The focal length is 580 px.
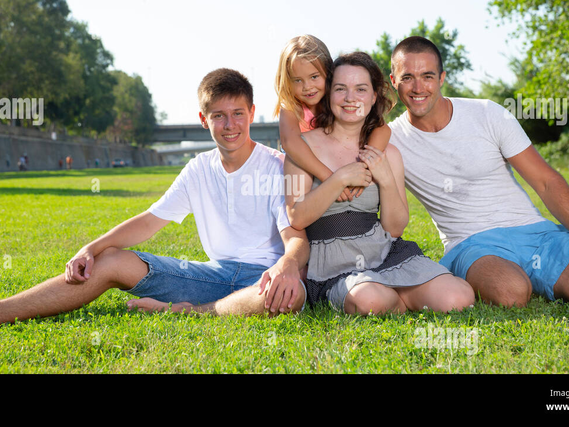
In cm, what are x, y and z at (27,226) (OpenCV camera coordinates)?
(-481, 25, 1072)

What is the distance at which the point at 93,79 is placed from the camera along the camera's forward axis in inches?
2569

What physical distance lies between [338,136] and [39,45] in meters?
49.5

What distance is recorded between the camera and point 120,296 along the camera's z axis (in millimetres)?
5147

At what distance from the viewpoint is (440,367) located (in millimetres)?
3072

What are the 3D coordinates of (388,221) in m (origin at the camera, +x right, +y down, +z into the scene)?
(0.79, 0.06, 4.40)

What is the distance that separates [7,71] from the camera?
45375 millimetres

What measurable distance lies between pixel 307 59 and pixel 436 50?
3.60ft

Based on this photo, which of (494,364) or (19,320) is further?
(19,320)

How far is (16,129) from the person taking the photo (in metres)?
60.1

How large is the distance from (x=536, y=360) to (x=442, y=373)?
569 mm

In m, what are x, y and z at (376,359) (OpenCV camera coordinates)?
(0.51, 0.81, 3.22)

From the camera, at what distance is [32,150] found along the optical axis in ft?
207

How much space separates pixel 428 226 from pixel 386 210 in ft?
19.2

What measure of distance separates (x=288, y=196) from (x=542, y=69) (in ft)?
79.6

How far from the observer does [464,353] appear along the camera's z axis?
329 centimetres

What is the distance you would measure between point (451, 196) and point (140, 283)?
271 cm

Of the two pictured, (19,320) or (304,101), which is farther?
(304,101)

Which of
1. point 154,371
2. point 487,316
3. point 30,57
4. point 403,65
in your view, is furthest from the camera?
point 30,57

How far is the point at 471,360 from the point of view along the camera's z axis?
3170 millimetres

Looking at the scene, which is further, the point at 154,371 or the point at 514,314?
the point at 514,314

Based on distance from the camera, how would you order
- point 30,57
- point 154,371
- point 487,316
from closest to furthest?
1. point 154,371
2. point 487,316
3. point 30,57

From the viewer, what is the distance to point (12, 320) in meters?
4.09
